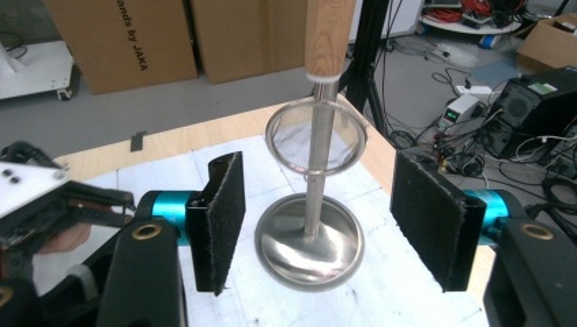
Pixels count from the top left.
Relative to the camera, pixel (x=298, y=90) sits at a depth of 185.0 cm.
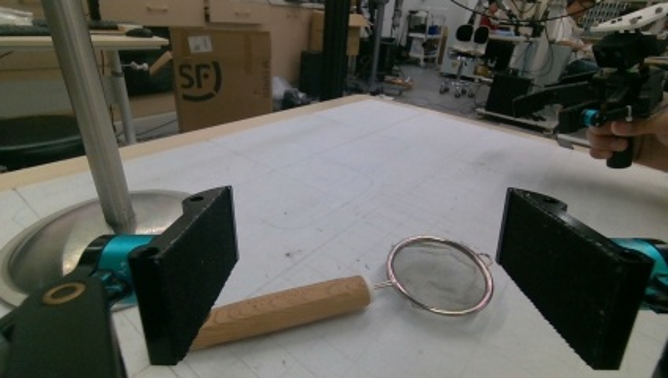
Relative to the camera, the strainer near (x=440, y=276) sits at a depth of 25.3 cm.
